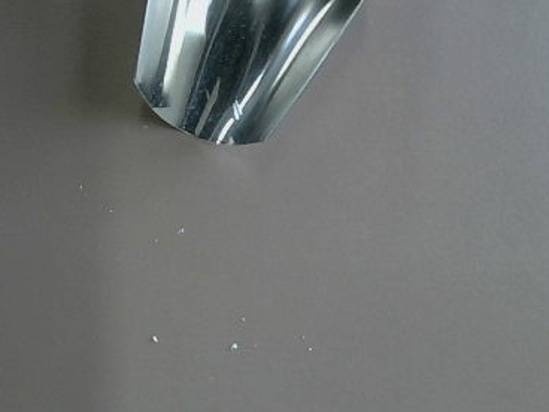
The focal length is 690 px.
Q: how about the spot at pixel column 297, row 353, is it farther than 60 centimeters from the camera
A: no
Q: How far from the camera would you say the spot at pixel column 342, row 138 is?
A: Measured from the camera, the spot at pixel column 342, row 138 is 34.2 centimeters away.
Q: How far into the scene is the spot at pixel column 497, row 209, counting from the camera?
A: The camera is separated from the spot at pixel column 497, row 209 by 35.3 centimeters.
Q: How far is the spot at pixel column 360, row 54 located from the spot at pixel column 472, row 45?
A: The distance from the spot at pixel column 360, row 54 to the spot at pixel column 472, row 45 is 5.6 centimeters.
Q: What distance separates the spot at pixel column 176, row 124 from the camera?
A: The range from the camera to the spot at pixel column 176, row 124 is 32.0 centimeters.
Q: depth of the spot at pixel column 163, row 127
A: The distance from the camera to the spot at pixel column 163, row 127 is 33.3 centimeters.
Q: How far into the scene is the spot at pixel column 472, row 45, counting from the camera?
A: The scene depth at the spot at pixel column 472, row 45 is 34.3 centimeters.
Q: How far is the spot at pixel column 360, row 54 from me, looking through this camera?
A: The z-distance from the camera to the spot at pixel column 360, row 54 is 33.8 centimeters.
